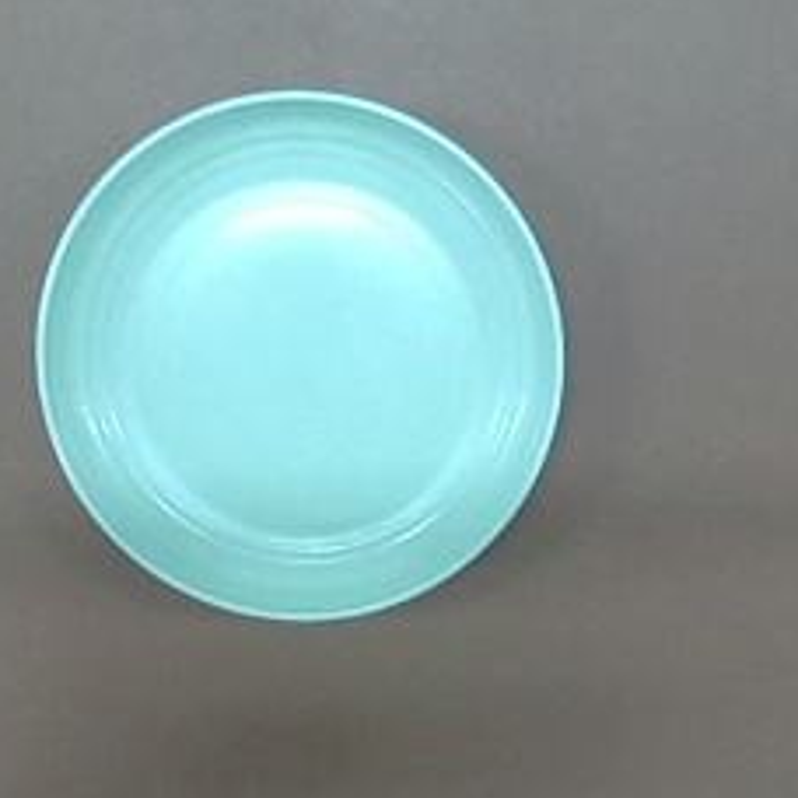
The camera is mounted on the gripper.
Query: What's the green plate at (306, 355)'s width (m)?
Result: Something like 0.197 meters.
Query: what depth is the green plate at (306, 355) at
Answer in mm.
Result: Estimated at 528 millimeters.
